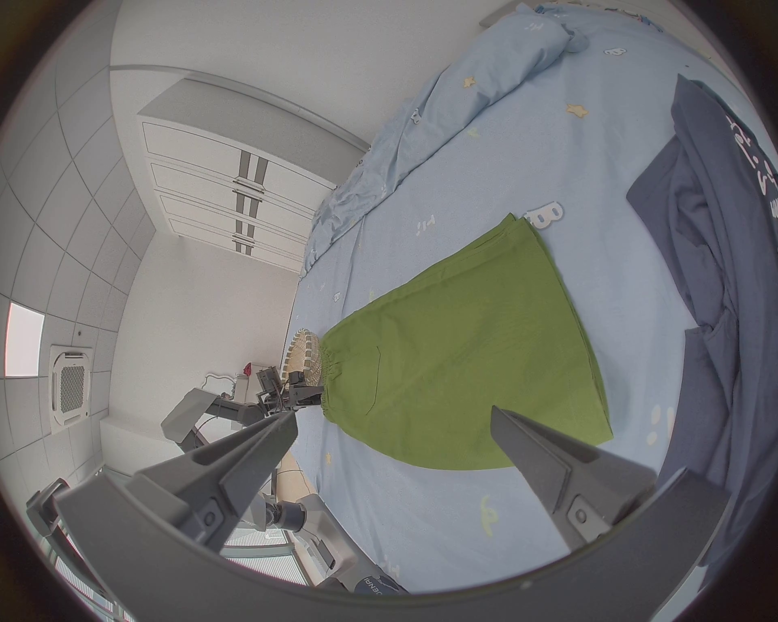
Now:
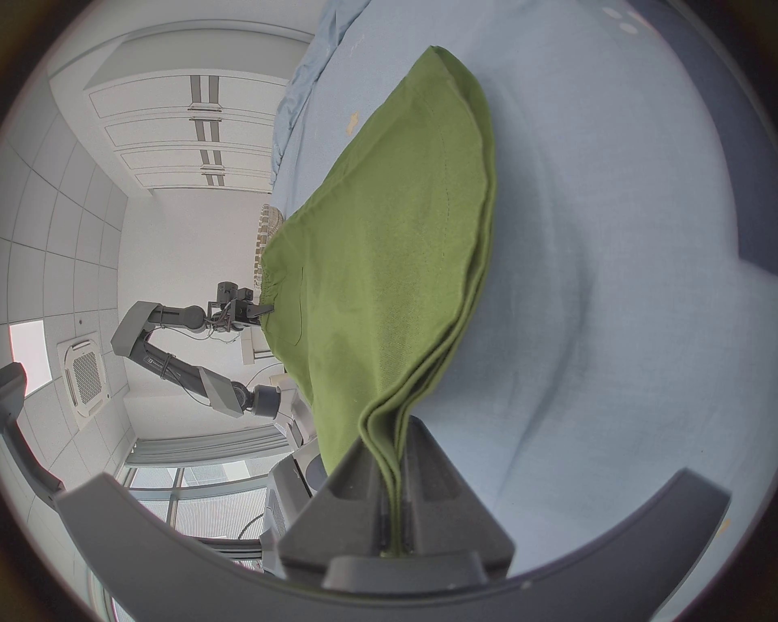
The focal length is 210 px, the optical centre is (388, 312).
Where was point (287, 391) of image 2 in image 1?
[313, 511]
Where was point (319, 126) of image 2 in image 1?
[378, 292]
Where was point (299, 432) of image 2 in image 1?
[328, 552]
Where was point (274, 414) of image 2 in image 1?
[296, 530]
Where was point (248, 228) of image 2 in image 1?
[265, 298]
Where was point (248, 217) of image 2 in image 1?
[267, 288]
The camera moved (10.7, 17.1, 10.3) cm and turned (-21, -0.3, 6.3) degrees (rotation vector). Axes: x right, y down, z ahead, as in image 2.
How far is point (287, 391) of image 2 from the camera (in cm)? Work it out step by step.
Same point in image 1: (313, 511)
Lens distortion: too large to triangulate
Depth: about 48.3 cm
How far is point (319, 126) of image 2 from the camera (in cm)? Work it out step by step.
Same point in image 1: (378, 292)
Lens distortion: too large to triangulate
Depth: about 33.4 cm
